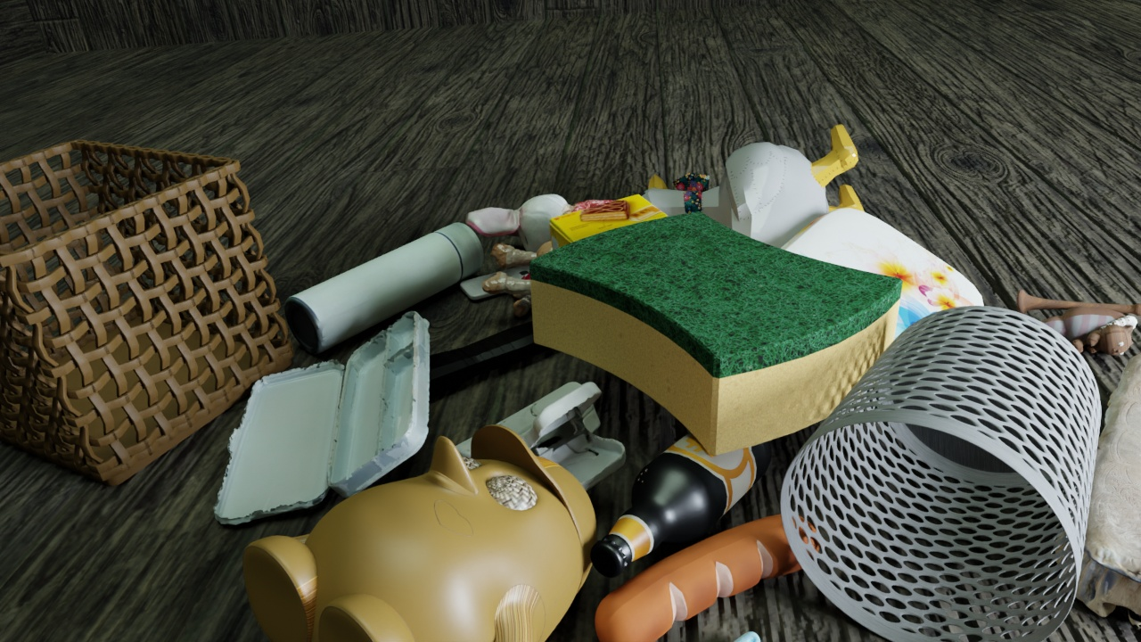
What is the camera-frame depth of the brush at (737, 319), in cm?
65.7
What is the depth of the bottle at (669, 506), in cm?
55.6
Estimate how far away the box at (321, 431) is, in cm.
71.0
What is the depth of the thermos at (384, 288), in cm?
90.5
